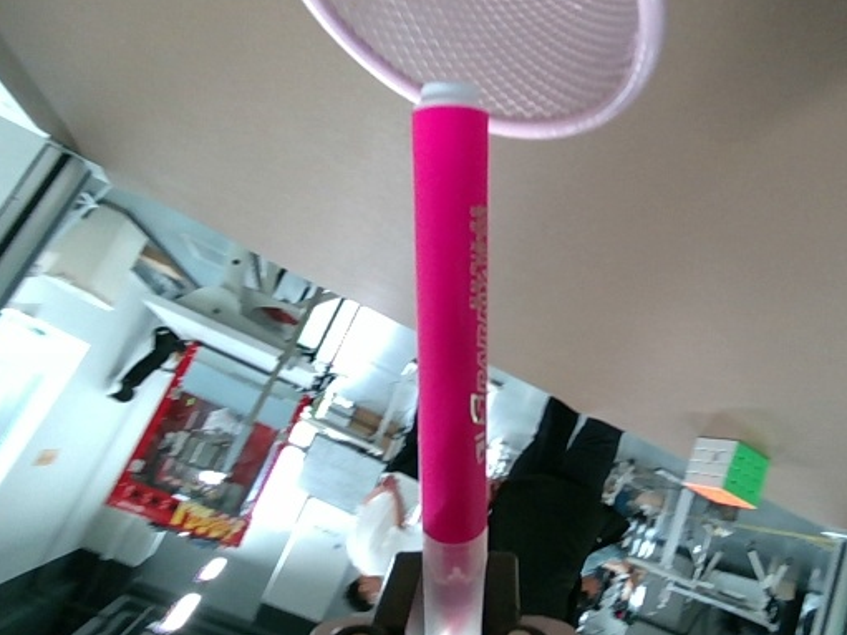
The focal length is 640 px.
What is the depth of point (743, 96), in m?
0.257
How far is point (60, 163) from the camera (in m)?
0.639
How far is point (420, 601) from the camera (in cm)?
15.2
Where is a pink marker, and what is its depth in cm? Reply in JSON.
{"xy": [450, 125], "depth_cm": 12.0}
